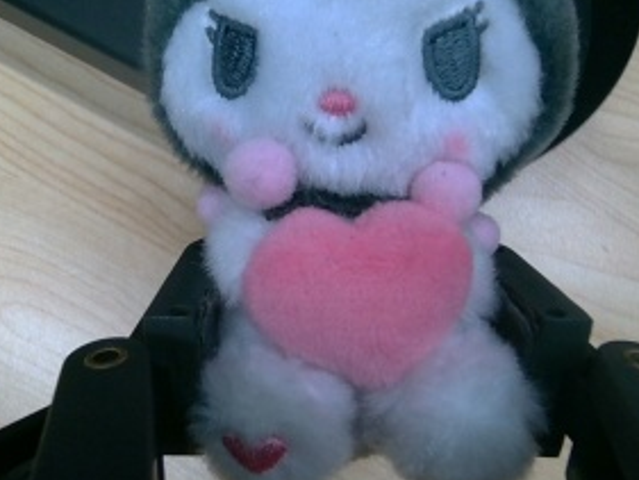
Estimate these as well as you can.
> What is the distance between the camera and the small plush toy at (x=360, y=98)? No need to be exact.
I'd say 6 centimetres.
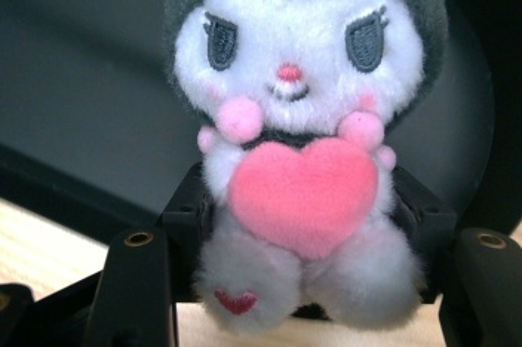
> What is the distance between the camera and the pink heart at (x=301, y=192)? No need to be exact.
I'd say 6 centimetres.
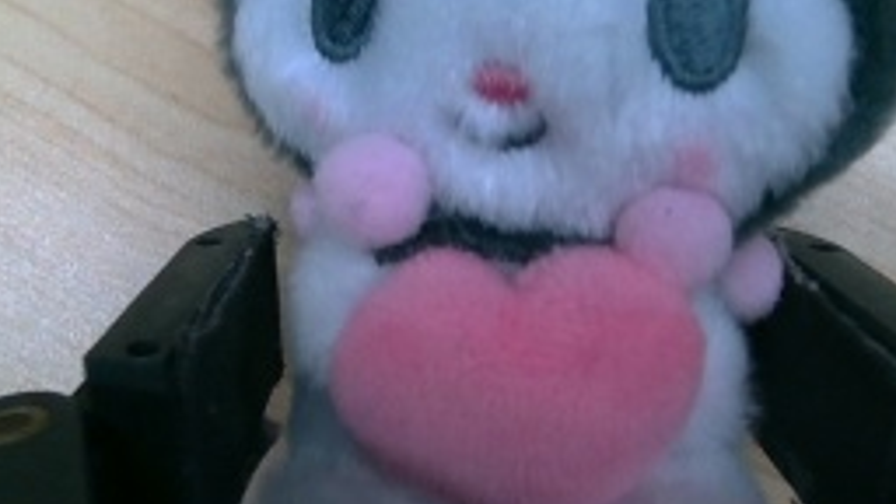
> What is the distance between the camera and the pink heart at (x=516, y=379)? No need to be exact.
I'd say 6 centimetres.
